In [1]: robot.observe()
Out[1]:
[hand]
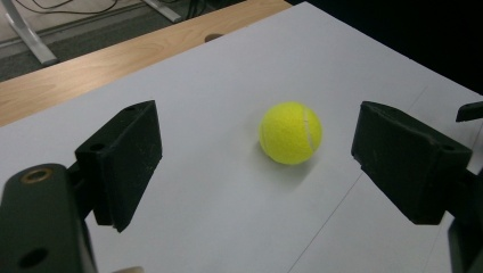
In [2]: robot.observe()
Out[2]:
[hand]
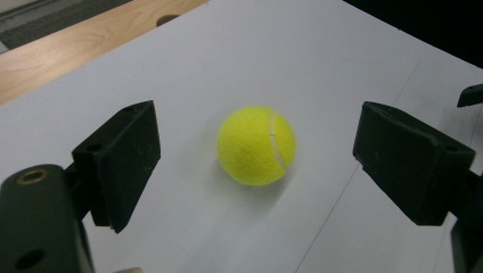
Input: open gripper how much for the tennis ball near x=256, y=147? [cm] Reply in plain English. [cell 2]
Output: 6.2 cm
